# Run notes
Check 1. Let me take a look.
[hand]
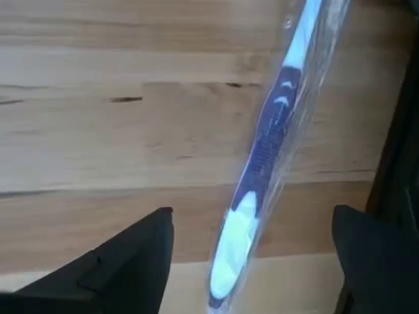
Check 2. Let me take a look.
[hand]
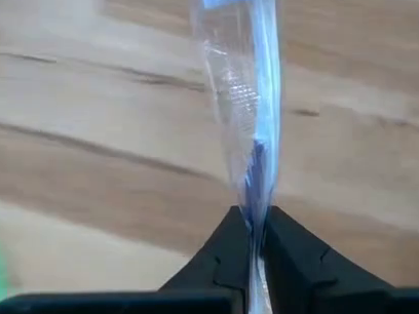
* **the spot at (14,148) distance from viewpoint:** 16.3 centimetres
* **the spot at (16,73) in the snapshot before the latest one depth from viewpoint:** 11.3 centimetres
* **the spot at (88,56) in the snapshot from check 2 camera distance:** 14.6 centimetres
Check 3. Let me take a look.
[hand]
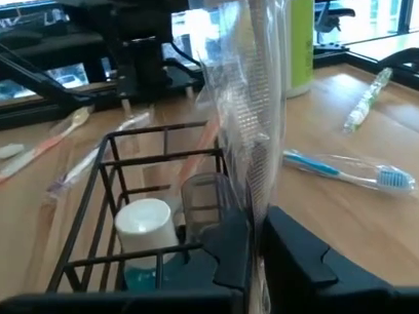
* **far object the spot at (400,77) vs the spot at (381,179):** the spot at (400,77)
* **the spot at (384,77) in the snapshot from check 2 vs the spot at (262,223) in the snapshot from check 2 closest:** the spot at (262,223) in the snapshot from check 2
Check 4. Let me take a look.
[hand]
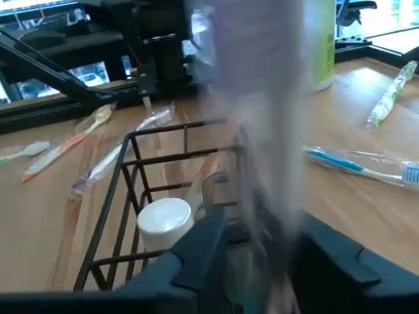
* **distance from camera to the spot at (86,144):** 46.2 centimetres
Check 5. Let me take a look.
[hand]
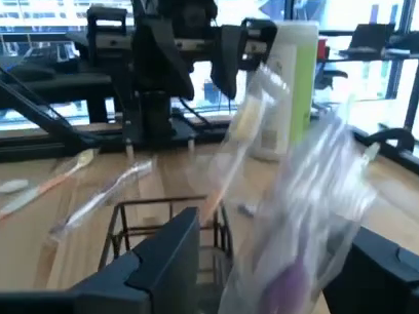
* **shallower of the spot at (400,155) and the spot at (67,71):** the spot at (400,155)
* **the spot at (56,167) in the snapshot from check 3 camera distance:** 40.5 centimetres
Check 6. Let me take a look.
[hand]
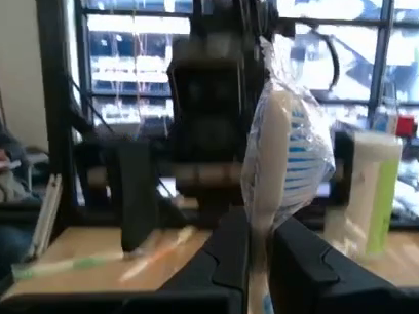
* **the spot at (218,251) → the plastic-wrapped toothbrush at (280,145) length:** 2.8 centimetres
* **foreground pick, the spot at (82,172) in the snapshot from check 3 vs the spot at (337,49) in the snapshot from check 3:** the spot at (82,172) in the snapshot from check 3
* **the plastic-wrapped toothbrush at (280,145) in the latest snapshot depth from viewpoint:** 7.4 centimetres
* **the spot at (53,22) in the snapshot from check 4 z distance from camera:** 103.5 centimetres
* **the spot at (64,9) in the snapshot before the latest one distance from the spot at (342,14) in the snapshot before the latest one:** 293.3 centimetres
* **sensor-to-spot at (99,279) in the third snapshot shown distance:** 24.2 centimetres
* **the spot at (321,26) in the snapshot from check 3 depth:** 326.6 centimetres
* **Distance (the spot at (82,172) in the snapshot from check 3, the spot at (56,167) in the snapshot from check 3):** 4.4 centimetres
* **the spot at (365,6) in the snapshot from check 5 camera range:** 371.7 centimetres
